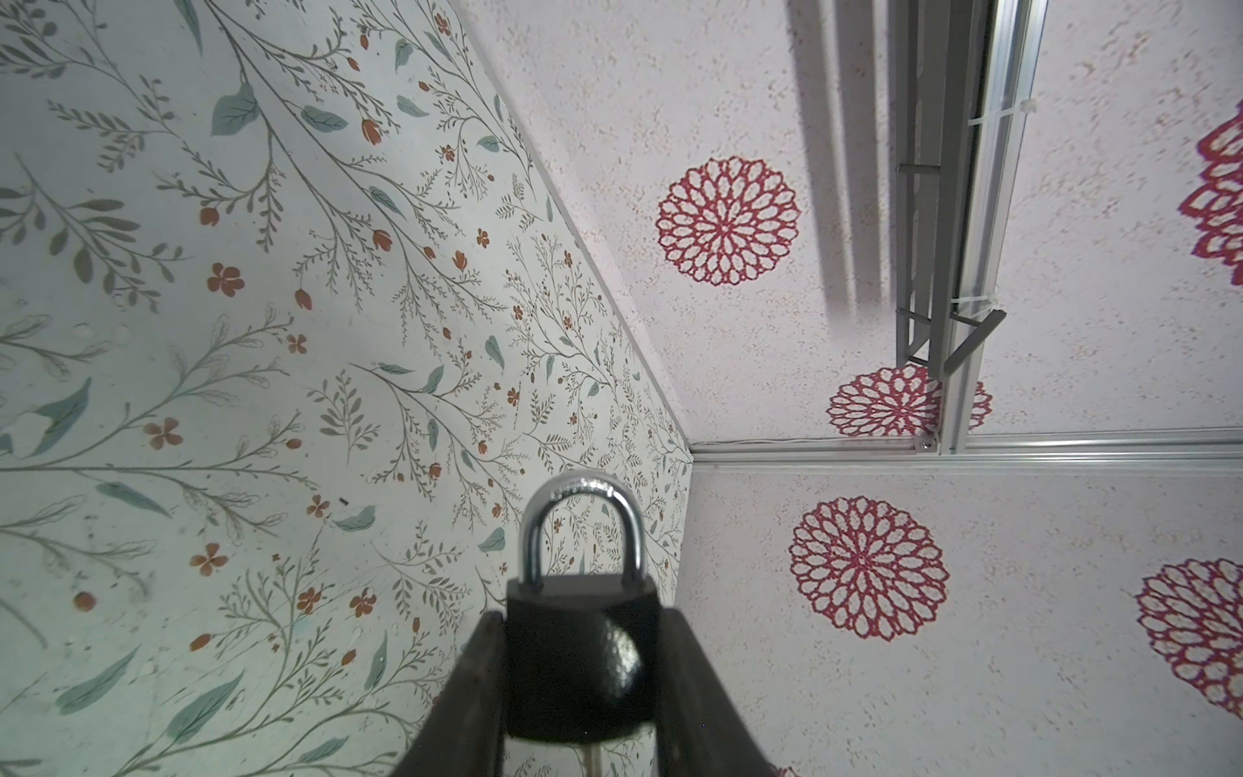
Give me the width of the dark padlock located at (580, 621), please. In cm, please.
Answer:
3.1 centimeters.
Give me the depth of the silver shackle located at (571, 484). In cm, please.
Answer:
9.2 centimeters.
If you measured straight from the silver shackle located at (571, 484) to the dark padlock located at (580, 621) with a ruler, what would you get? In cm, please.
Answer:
2.5 centimeters.
